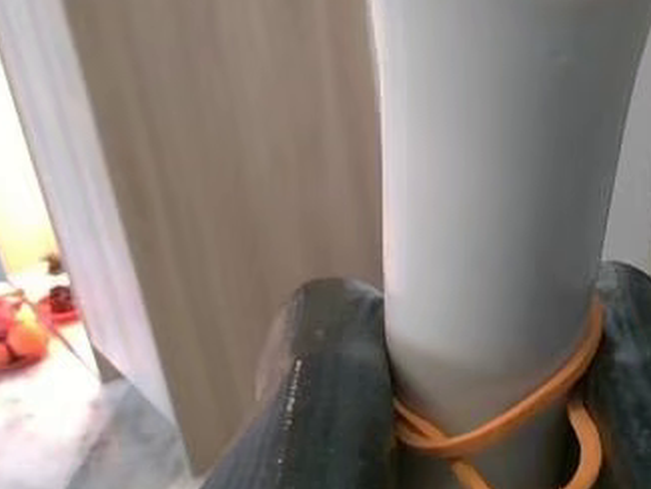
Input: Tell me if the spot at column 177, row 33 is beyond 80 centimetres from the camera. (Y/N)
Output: Y
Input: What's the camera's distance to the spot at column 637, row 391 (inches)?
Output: 2.6
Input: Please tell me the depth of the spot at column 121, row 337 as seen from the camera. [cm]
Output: 140.9
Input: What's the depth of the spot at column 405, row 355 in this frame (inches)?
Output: 3.0
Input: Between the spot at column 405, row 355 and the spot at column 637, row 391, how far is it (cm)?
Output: 2.2
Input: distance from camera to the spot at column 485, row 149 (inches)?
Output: 2.5
